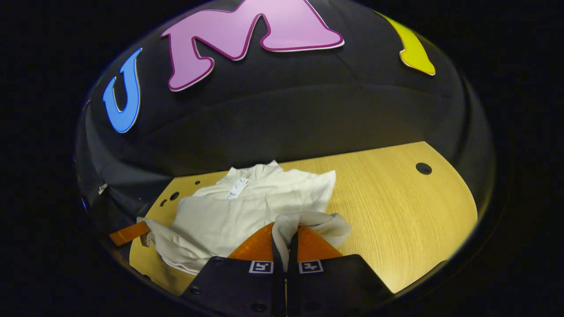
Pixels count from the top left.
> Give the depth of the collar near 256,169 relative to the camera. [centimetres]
About 41.9 cm
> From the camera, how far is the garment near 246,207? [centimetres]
About 30.5 cm
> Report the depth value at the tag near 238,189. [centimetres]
About 36.9 cm
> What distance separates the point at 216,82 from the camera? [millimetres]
About 214 mm
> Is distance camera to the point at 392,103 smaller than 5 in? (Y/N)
N
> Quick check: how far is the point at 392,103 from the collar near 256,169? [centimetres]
About 43.9 cm
